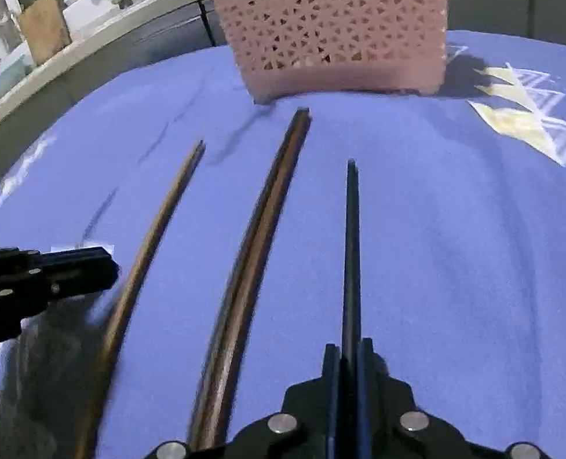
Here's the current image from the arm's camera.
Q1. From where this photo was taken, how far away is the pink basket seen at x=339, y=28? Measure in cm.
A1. 21.0 centimetres from the camera.

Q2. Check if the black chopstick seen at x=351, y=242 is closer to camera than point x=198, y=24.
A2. yes

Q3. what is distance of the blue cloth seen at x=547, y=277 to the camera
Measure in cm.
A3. It's roughly 11.3 centimetres from the lens.

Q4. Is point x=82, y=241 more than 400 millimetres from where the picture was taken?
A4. no

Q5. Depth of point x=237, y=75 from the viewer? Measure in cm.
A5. Around 33.7 centimetres.

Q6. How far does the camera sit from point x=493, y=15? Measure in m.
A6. Approximately 0.619 metres.

